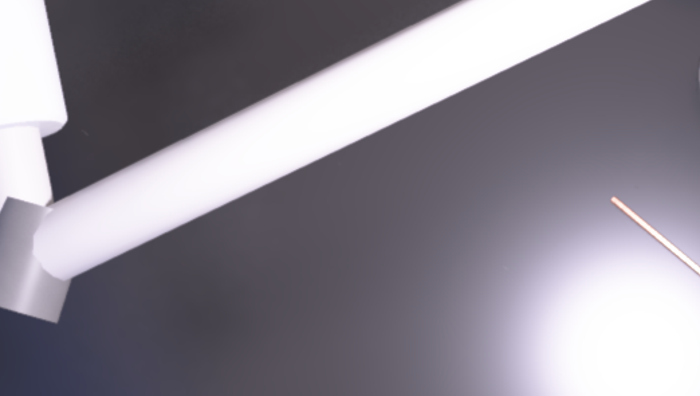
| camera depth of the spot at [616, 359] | 1042 mm |
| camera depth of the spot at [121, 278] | 1101 mm |
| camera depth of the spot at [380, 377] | 1064 mm |
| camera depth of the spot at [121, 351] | 1093 mm |
